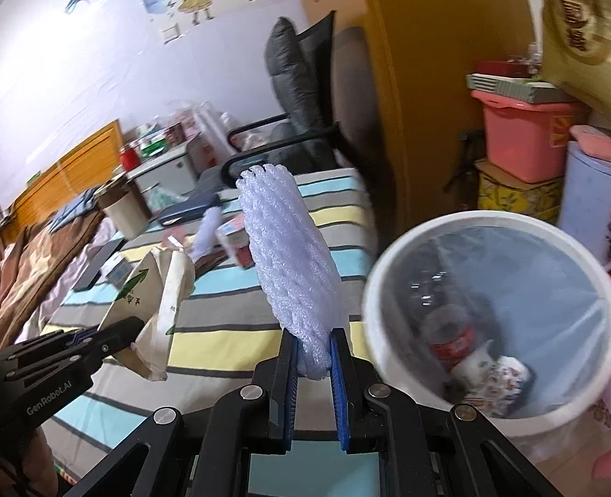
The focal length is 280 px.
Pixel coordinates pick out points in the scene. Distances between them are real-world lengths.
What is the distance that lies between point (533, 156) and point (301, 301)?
2.211 ft

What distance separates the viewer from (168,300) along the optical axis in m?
0.160

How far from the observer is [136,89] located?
1.084m

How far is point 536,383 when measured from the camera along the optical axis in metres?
0.193

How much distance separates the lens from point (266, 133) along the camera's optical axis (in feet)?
4.183

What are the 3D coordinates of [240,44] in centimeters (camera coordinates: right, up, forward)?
(-31.0, 98.5, 106.4)

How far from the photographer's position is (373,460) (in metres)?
0.138

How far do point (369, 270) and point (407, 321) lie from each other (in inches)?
2.59

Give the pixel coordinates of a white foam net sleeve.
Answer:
(291,262)

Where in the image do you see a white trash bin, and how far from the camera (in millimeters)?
[375,285], 238 millimeters

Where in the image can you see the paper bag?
(158, 303)

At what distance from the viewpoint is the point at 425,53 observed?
50.3 centimetres

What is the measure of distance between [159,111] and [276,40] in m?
0.855

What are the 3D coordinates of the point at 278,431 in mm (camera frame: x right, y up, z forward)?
(-7, -47, 61)

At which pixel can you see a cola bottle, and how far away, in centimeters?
(446,335), 26.4 centimeters

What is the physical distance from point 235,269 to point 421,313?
8.84 inches

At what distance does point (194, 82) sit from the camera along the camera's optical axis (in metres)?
1.127

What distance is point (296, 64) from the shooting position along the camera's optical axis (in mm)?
516

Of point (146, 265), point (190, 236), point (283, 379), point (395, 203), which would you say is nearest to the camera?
point (283, 379)

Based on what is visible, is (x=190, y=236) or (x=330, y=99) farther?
(x=330, y=99)

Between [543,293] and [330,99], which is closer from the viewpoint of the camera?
[543,293]
